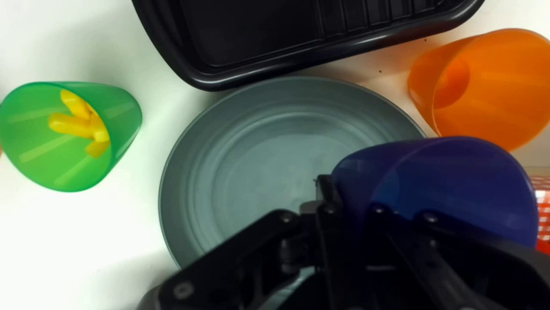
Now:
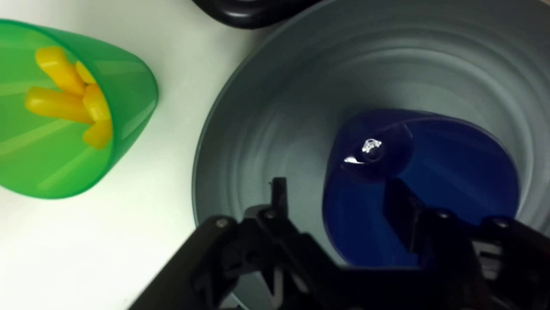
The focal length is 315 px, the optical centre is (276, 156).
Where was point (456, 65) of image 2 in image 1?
[346, 126]
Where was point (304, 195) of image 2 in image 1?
[242, 201]
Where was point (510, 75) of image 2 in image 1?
[379, 137]
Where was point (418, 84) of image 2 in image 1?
[322, 135]
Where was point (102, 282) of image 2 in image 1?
[81, 254]
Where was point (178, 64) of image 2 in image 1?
[159, 102]
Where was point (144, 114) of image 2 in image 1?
[131, 138]
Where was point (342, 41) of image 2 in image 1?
[271, 103]
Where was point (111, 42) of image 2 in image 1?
[112, 81]
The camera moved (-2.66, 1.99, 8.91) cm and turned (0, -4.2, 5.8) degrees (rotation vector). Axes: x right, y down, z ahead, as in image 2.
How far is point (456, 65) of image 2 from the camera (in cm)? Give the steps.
In image 1: (346, 126)
Lens distortion: small
Without the rotation = (346, 126) rotated by (0, 4.2, -5.8) degrees = (367, 117)
Shift in x = 367 - 456 = -89 px
Pixels from centre = 367 - 276 = 91 px
Depth = (focal length * move right - pixels from centre * move ahead) / shift = (315 * (-2.66) - 91 * 8.91) / (-89) = (-837.9 - 810.81) / (-89) = -1648.71 / (-89) = 18.5 cm
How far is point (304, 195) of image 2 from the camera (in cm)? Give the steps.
In image 1: (242, 201)
Lens distortion: small
Without the rotation = (242, 201) rotated by (0, 4.2, -5.8) degrees = (270, 203)
Shift in x = 270 - 304 = -34 px
Pixels from centre = 270 - 276 = -6 px
Depth = (focal length * move right - pixels from centre * move ahead) / shift = (315 * (-2.66) - (-6) * 8.91) / (-34) = (-837.9 - (-53.46)) / (-34) = -784.44 / (-34) = 23.1 cm
